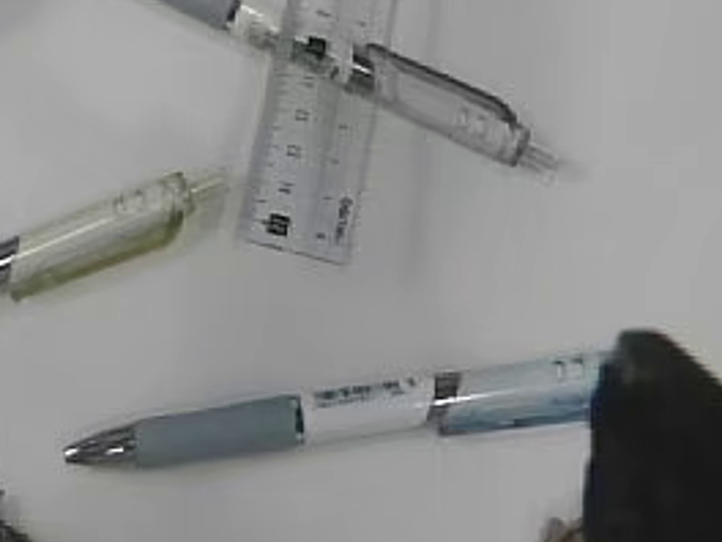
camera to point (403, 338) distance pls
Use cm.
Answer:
approx. 34.4 cm
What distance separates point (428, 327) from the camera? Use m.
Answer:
approx. 0.345 m
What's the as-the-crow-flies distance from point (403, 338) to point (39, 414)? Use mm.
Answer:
approx. 91 mm
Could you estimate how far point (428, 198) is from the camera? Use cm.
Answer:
approx. 35.2 cm
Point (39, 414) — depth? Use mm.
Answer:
approx. 324 mm
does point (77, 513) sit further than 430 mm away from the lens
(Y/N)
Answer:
N
